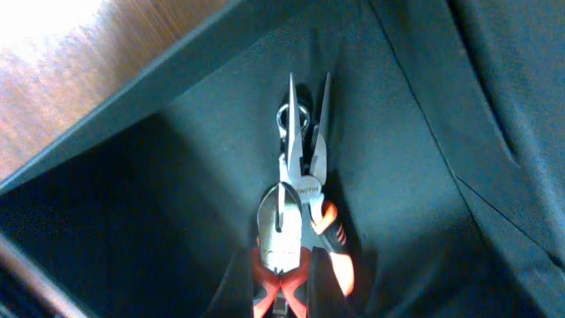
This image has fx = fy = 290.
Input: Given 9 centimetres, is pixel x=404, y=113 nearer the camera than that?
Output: No
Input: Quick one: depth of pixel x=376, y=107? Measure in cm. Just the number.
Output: 15.5
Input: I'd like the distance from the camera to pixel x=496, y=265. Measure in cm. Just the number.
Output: 17.3
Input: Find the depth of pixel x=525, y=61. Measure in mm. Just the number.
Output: 72
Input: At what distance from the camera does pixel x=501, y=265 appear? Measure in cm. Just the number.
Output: 16.3
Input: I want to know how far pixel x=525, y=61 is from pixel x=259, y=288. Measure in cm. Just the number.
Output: 9.4
